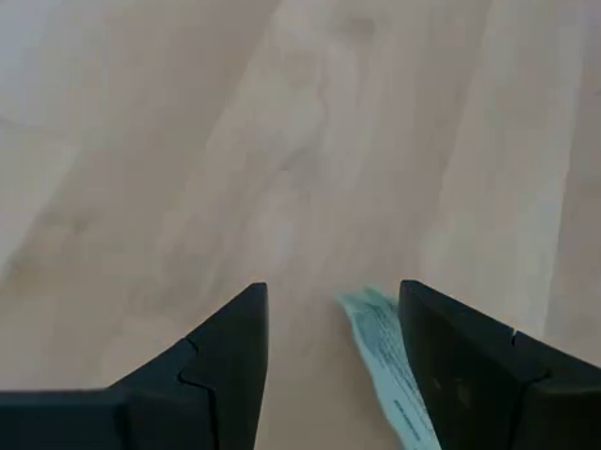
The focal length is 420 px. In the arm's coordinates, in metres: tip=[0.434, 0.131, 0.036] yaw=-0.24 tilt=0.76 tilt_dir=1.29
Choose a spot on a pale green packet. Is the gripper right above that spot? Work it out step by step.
Pale green packet: pixel (386, 361)
Going straight down, the gripper lands at: (317, 323)
Error right in the picture ≈ 0.023 m
Error up in the picture ≈ -0.013 m
Picture right, in the arm's axes = (cos(yaw), sin(yaw)) = (cos(-0.24), sin(-0.24)) = (0.971, -0.238)
Picture up, in the arm's axes = (-sin(yaw), cos(yaw)) = (0.238, 0.971)
Move = error right × picture right + error up × picture up = 0.023 × (0.971, -0.238) + (-0.013) × (0.238, 0.971) = (0.019, -0.018) m
Goal = tip + move = (0.434, 0.131) + (0.019, -0.018) = (0.453, 0.113) m
Distance to move = √(0.019² + (-0.018)²) = 0.026 m
Lined up (within 0.02 m)? 0.026 ≥ 0.02, so no
